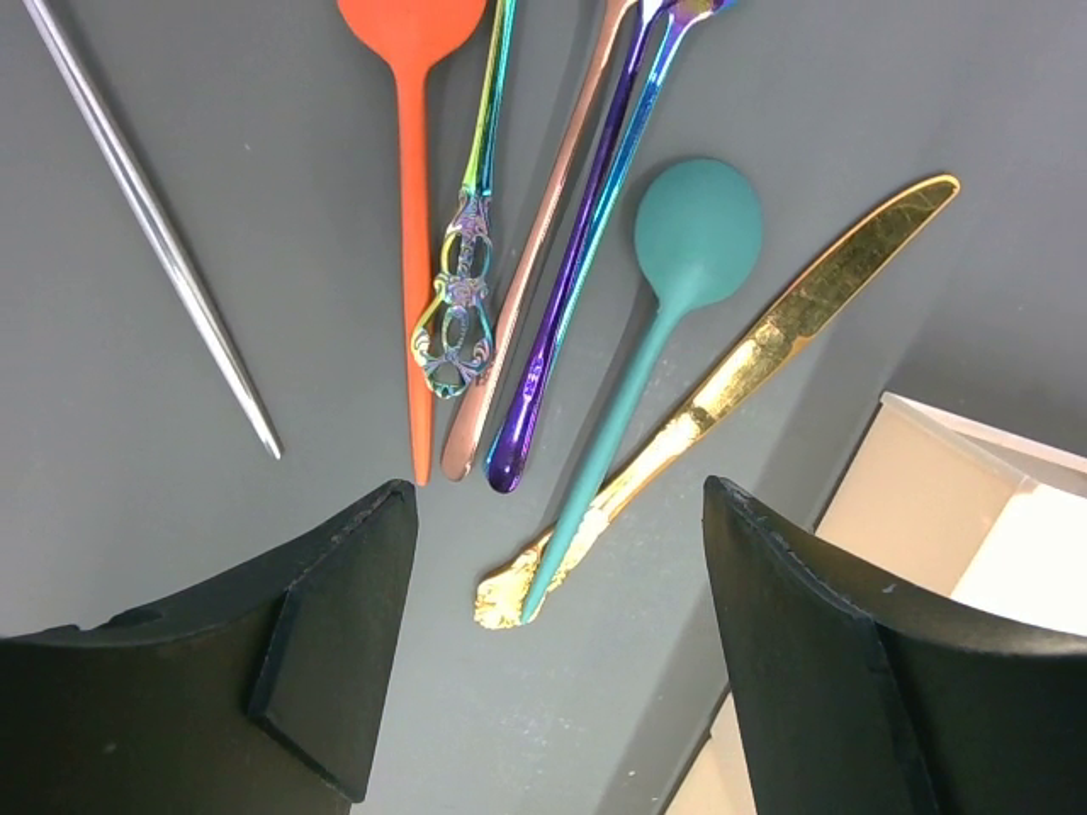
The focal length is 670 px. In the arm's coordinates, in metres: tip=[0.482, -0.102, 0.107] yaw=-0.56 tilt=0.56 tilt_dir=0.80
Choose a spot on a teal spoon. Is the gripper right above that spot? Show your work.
Teal spoon: pixel (700, 213)
Going straight down, the gripper lands at: (530, 395)
Offset right in the image ≈ 0.052 m
Offset up in the image ≈ 0.058 m
Image right, in the arm's axes = (cos(yaw), sin(yaw)) = (cos(-0.56), sin(-0.56)) = (0.847, -0.531)
Image up, in the arm's axes = (-sin(yaw), cos(yaw)) = (0.531, 0.847)
Move = offset right * image right + offset up * image up = 0.052 * (0.847, -0.531) + 0.058 * (0.531, 0.847) = (0.075, 0.022) m
Goal = tip + move = (0.482, -0.102) + (0.075, 0.022) = (0.557, -0.080) m
Length of the move = sqrt(0.075^2 + 0.022^2) = 0.078 m
Lined up (within 0.02 m)? 0.078 >= 0.02, so no
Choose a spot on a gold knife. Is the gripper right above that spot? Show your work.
Gold knife: pixel (846, 267)
Going straight down, the gripper lands at: (530, 395)
Offset right in the image ≈ 0.106 m
Offset up in the image ≈ 0.039 m
Image right, in the arm's axes = (cos(yaw), sin(yaw)) = (cos(-0.56), sin(-0.56)) = (0.847, -0.531)
Image up, in the arm's axes = (-sin(yaw), cos(yaw)) = (0.531, 0.847)
Move = offset right * image right + offset up * image up = 0.106 * (0.847, -0.531) + 0.039 * (0.531, 0.847) = (0.110, -0.023) m
Goal = tip + move = (0.482, -0.102) + (0.110, -0.023) = (0.592, -0.125) m
Length of the move = sqrt(0.110^2 + (-0.023)^2) = 0.112 m
Lined up (within 0.02 m)? 0.112 >= 0.02, so no
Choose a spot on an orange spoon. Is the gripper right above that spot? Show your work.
Orange spoon: pixel (413, 34)
Going straight down, the gripper lands at: (530, 395)
Offset right in the image ≈ -0.030 m
Offset up in the image ≈ 0.105 m
Image right, in the arm's axes = (cos(yaw), sin(yaw)) = (cos(-0.56), sin(-0.56)) = (0.847, -0.531)
Image up, in the arm's axes = (-sin(yaw), cos(yaw)) = (0.531, 0.847)
Move = offset right * image right + offset up * image up = -0.030 * (0.847, -0.531) + 0.105 * (0.531, 0.847) = (0.030, 0.105) m
Goal = tip + move = (0.482, -0.102) + (0.030, 0.105) = (0.512, 0.003) m
Length of the move = sqrt(0.030^2 + 0.105^2) = 0.109 m
Lined up (within 0.02 m)? 0.109 >= 0.02, so no
